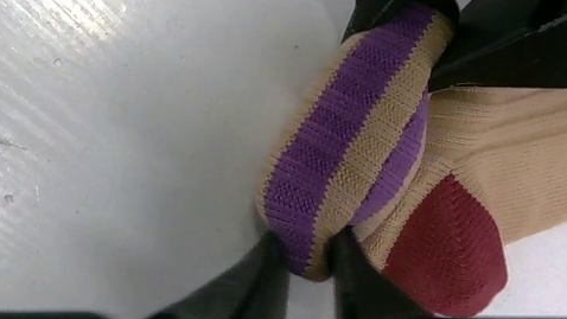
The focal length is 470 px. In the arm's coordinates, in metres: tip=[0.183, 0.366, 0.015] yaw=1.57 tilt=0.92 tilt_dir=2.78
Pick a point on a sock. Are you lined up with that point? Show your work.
Sock: at (443, 177)
Where the gripper would land, going straight down: (311, 235)
Gap right in the picture ≈ 0.047 m
Gap up in the picture ≈ 0.019 m
Picture right, in the arm's axes = (cos(yaw), sin(yaw)) = (cos(1.57), sin(1.57)) = (0.001, 1.000)
Picture up, in the arm's axes = (-sin(yaw), cos(yaw)) = (-1.000, 0.001)
Move = gap right × picture right + gap up × picture up = 0.047 × (0.001, 1.000) + 0.019 × (-1.000, 0.001) = (-0.019, 0.047) m
New position = tip + move = (0.183, 0.366) + (-0.019, 0.047) = (0.164, 0.413) m
Distance to move = √((-0.019)² + 0.047²) = 0.051 m
Lined up (within 0.02 m)? 0.051 ≥ 0.02, so no
